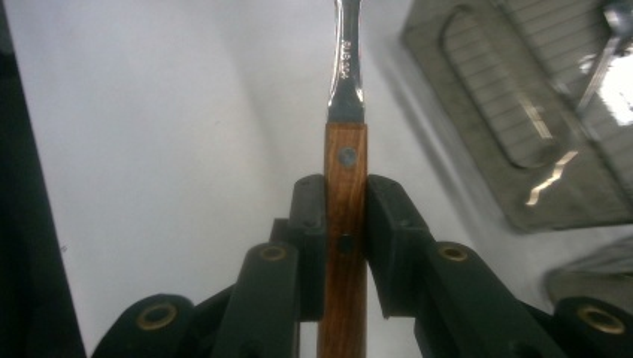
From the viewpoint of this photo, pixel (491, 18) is 14 cm away.
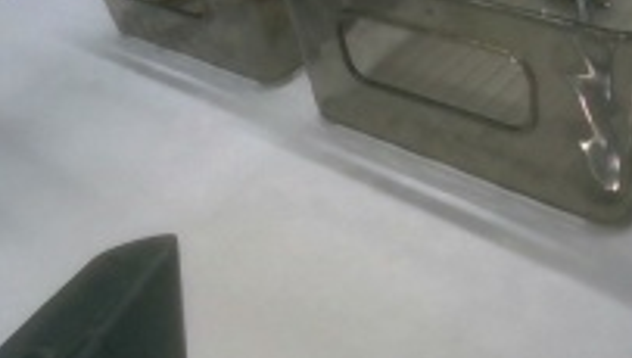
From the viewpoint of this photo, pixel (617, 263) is 22 cm away.
